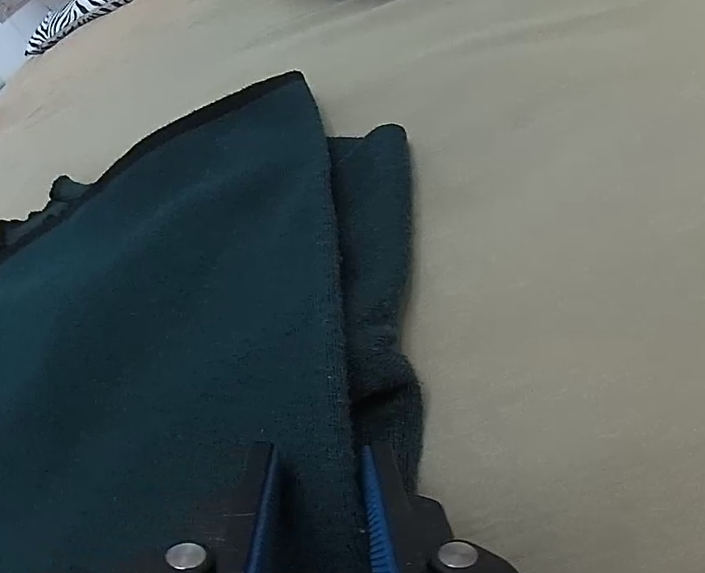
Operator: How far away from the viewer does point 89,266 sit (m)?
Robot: ~0.228 metres
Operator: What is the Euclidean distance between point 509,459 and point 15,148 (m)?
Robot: ~0.624 metres
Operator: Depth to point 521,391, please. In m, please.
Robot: ~0.130 metres
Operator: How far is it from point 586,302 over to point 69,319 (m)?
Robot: ~0.208 metres
